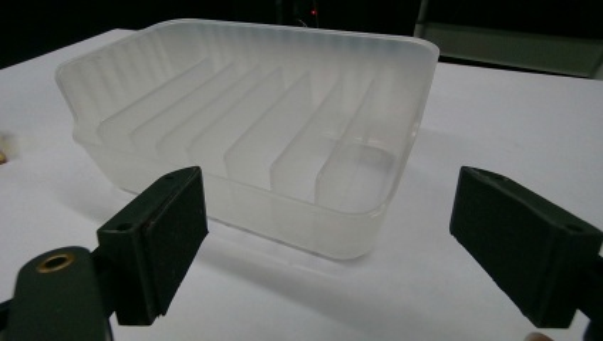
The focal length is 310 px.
1. From this vantage point, how far off is the spot at pixel (51, 112) in mm? Answer in JSON.
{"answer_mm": 349}
2. Work out how far the tray at (285, 213) is from the camera's viewpoint. In mm, please. Answer in JSON.
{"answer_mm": 169}
3. Going by depth from the camera, is the spot at pixel (556, 77) the nearer one relative to the spot at pixel (367, 293)? Answer in JSON.
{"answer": false}
4. At what distance from the camera does the spot at pixel (121, 172) appear in mm? Answer in JSON.
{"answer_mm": 218}
5. How much is the distance from the spot at pixel (552, 247) to the tray at (285, 213) in mm? Answer in JSON.
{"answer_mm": 121}
6. Which would the camera see as farther away: the spot at pixel (95, 242) or the spot at pixel (552, 247)? Answer in JSON.
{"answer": "spot at pixel (95, 242)"}
7. Can you measure the spot at pixel (95, 242) to the spot at pixel (121, 172) in mm? Answer in JSON.
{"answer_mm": 49}
8. What's the depth of the spot at pixel (572, 85) in this frame in mm? Answer in JSON.
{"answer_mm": 353}
